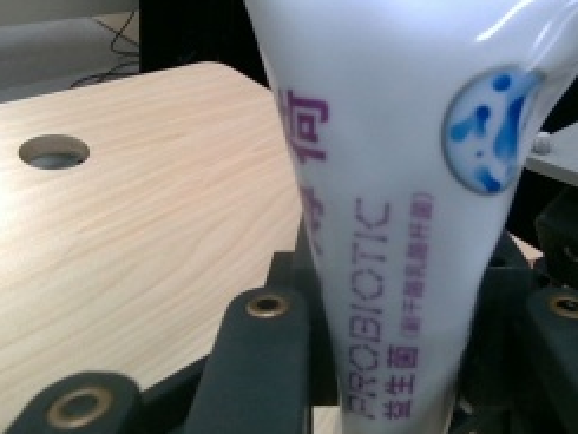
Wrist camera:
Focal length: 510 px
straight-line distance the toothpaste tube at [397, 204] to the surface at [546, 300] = 0.030 m
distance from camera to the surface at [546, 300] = 0.072 m
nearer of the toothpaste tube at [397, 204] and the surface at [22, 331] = the toothpaste tube at [397, 204]
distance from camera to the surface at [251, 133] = 0.512 m
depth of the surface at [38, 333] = 0.299 m
